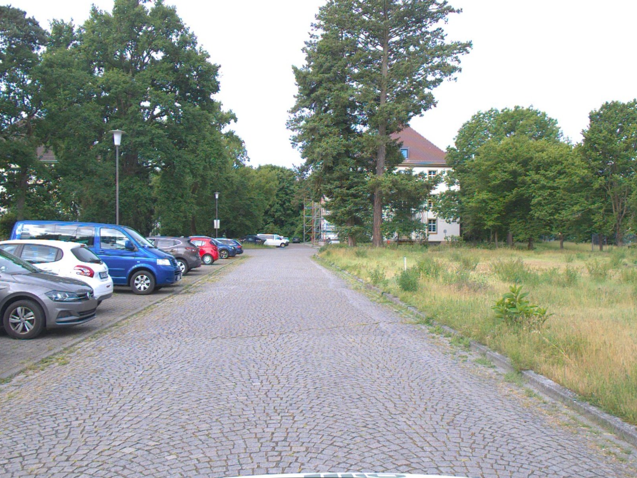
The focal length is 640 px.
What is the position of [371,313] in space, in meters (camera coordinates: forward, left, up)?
(13.47, -1.10, -1.48)

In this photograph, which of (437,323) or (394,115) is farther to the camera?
(394,115)

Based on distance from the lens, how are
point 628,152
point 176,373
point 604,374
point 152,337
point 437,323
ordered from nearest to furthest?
point 604,374 < point 176,373 < point 152,337 < point 437,323 < point 628,152

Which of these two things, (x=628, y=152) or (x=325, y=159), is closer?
(x=628, y=152)

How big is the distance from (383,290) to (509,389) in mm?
11376

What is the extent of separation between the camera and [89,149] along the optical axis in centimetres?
6816

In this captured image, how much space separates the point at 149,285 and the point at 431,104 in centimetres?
4279

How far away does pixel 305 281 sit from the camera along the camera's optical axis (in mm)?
23098

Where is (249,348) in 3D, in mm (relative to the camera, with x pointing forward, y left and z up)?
(9023, 964, -1466)

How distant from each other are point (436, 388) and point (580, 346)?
241 cm

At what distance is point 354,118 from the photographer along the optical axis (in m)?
60.2

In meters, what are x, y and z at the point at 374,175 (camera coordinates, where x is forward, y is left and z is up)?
(55.35, -4.84, 5.26)

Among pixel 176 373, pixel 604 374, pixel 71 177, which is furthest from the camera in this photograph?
pixel 71 177

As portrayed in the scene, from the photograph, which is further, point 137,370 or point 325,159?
point 325,159

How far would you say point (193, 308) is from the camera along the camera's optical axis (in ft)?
47.7

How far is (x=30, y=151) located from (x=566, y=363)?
164 ft

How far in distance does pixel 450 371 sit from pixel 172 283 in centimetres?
1251

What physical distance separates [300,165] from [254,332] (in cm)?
5469

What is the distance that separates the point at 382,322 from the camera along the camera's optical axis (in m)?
12.2

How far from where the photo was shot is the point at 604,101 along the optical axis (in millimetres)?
49538

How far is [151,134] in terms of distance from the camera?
207 ft

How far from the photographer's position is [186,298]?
17466mm

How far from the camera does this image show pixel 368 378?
23.4 feet
